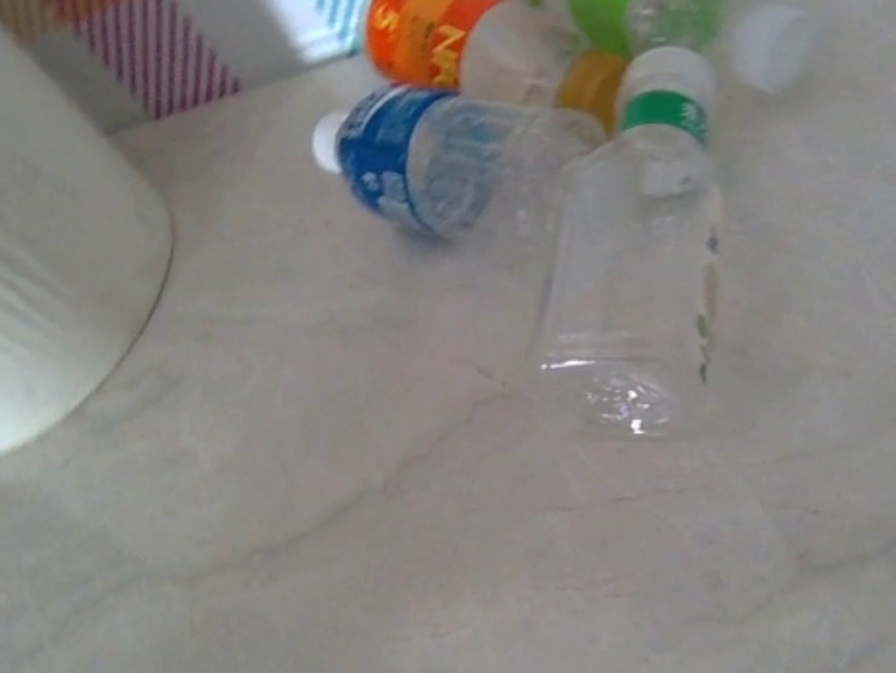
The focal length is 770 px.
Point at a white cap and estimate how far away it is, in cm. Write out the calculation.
Position in the image: (771, 40)
Opposite edges: (732, 49), (810, 49)
Span in the image = 810 - 732 = 78 px
Real span ~ 3.3 cm
Depth = focal length * real span / span in the image = 770 * 3.3 / 78 = 32.6 cm
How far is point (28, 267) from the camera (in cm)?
39.4
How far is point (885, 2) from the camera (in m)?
0.34
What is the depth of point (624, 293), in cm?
26.8
